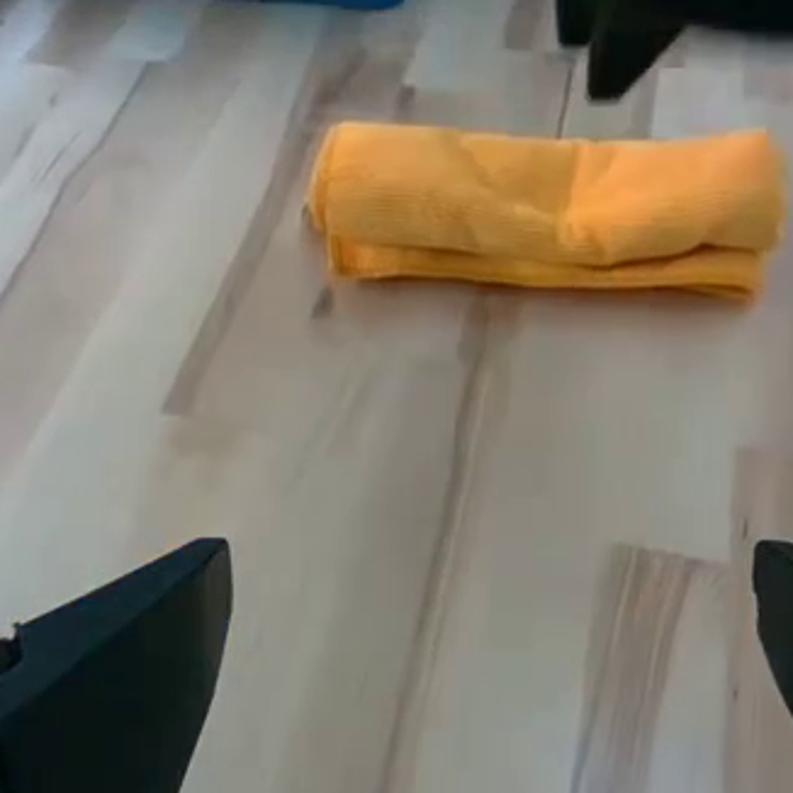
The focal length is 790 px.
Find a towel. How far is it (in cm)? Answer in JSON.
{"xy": [451, 205], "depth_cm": 32.2}
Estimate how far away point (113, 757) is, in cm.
7.5
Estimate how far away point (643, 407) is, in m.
0.306
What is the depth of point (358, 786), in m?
0.238
